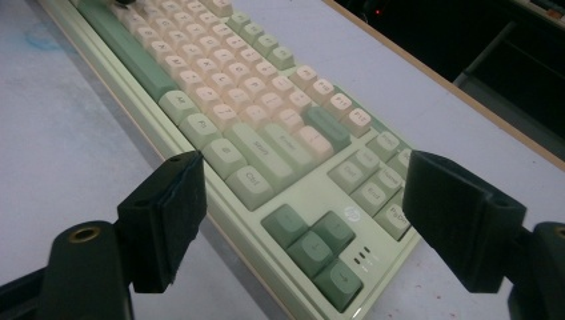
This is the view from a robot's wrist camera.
### To pick up the Ctrl key at (x=245, y=182), how wide is it across?
About 22 millimetres.

### Can you tell how far the green space bar at (x=157, y=83) is from the camera?
The green space bar at (x=157, y=83) sits about 183 millimetres away.

### From where the camera stands, is the Ctrl key at (x=245, y=182) or the keyboard at (x=219, y=94) closer?
The Ctrl key is the nearer one.

